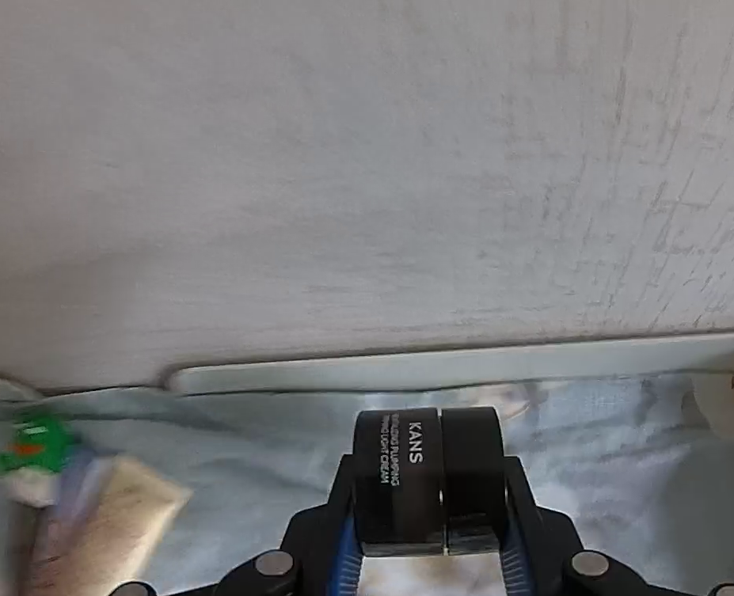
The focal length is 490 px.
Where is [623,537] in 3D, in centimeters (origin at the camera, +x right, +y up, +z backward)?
(9.8, -9.2, -15.3)

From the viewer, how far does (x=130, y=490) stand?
7.95 inches

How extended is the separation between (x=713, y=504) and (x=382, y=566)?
139 millimetres

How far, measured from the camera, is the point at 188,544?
0.606ft

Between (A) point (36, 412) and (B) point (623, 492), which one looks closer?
(B) point (623, 492)

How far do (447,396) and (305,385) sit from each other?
2.51 inches

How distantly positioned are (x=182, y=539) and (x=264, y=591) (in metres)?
0.151

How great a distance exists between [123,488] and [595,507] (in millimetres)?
214

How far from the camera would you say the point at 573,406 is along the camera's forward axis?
190mm

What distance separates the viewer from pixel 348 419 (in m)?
0.206

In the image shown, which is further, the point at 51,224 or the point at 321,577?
the point at 51,224

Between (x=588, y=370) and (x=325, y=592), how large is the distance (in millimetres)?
164

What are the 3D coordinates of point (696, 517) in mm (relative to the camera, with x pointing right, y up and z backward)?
(131, -87, -149)

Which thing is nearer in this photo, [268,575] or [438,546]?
[268,575]

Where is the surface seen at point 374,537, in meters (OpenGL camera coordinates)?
(0.001, -0.051, -0.095)

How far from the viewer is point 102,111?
12.8cm

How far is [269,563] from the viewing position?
72 mm

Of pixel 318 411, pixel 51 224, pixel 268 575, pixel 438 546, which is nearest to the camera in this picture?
pixel 268 575

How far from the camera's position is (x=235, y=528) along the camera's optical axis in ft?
0.610

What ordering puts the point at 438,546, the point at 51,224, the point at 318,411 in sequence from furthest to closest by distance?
the point at 318,411, the point at 51,224, the point at 438,546

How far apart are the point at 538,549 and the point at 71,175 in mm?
171

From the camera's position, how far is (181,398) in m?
0.215

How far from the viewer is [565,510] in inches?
6.52
